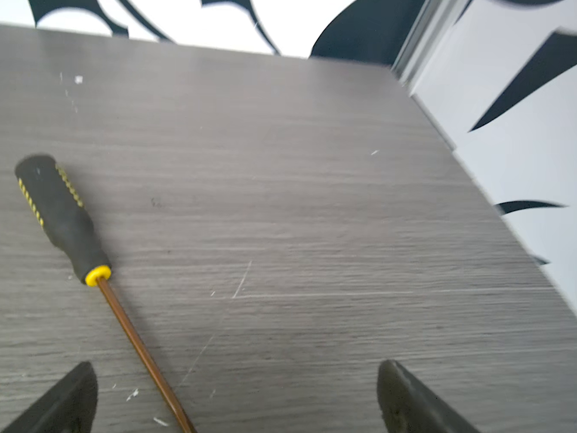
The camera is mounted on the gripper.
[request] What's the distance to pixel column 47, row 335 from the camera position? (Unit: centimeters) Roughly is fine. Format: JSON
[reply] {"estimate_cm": 14}
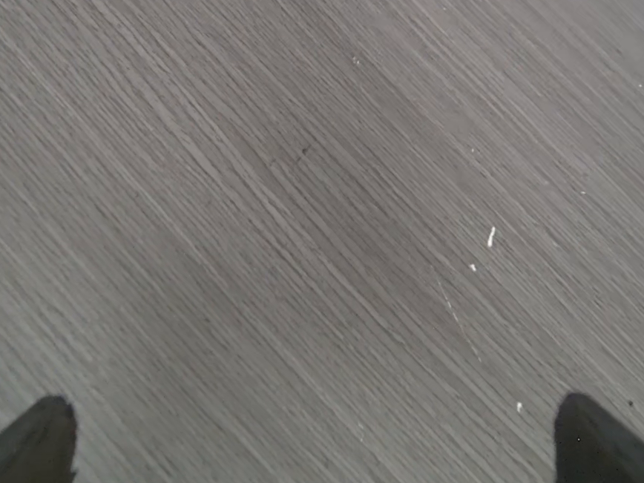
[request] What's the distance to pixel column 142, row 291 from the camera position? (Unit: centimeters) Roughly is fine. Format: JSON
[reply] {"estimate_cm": 19}
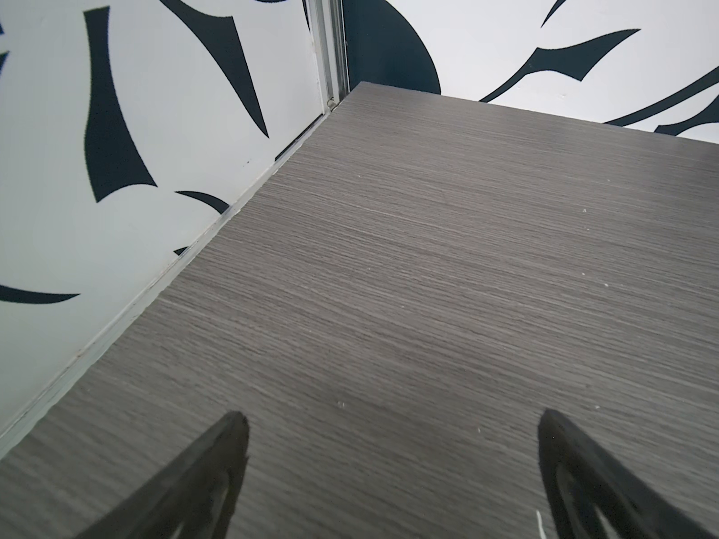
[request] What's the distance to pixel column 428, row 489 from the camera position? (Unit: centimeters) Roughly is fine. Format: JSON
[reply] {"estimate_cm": 14}
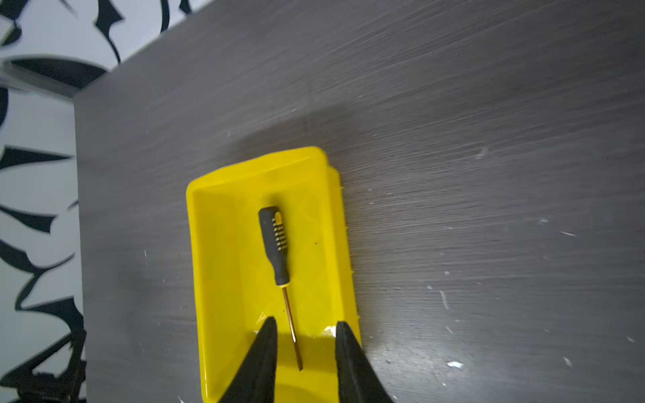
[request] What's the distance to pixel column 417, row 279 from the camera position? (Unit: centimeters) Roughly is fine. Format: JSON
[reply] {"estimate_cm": 23}
